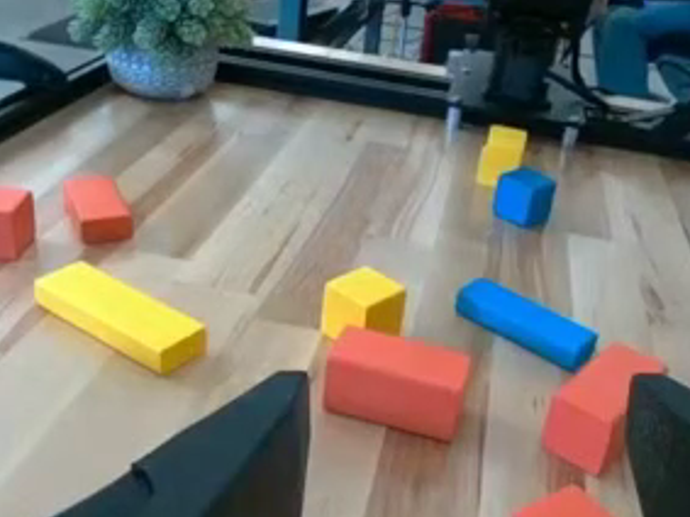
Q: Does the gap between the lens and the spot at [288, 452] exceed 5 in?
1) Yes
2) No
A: 2)
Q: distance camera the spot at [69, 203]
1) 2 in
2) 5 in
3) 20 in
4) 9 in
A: 3)
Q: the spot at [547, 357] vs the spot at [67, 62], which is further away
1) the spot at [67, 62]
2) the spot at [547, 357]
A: 1)
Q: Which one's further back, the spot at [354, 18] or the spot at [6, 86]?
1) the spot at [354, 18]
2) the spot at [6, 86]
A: 1)
